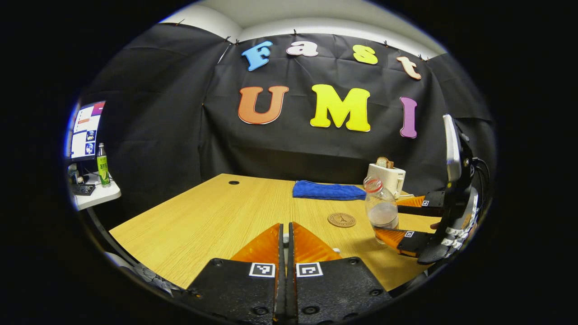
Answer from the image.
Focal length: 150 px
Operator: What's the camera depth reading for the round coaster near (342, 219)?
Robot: 38.1 cm
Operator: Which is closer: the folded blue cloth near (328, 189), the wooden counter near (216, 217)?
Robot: the wooden counter
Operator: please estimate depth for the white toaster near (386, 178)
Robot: 51.0 cm
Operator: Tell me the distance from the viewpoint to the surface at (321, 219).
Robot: 39.2 cm
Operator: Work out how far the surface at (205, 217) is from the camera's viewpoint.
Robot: 32.8 cm
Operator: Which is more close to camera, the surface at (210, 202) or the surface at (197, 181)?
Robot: the surface at (210, 202)
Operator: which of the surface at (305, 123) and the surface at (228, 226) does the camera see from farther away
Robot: the surface at (305, 123)
